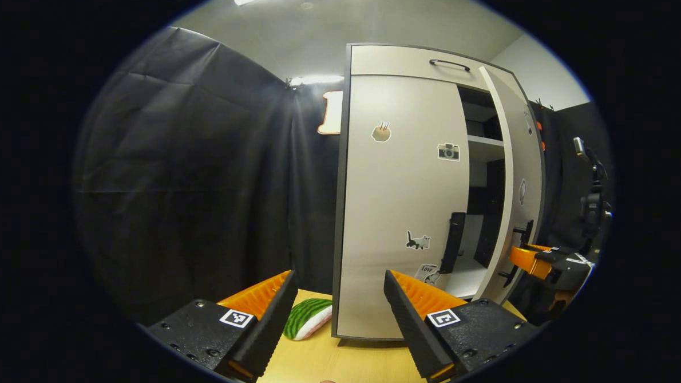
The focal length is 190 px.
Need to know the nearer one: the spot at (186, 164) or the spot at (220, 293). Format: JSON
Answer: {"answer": "spot at (186, 164)"}
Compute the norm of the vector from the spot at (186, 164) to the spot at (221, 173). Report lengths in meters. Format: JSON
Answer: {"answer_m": 0.155}
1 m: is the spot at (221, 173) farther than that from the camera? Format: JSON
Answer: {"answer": false}
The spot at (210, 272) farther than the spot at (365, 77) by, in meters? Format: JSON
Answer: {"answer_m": 0.156}
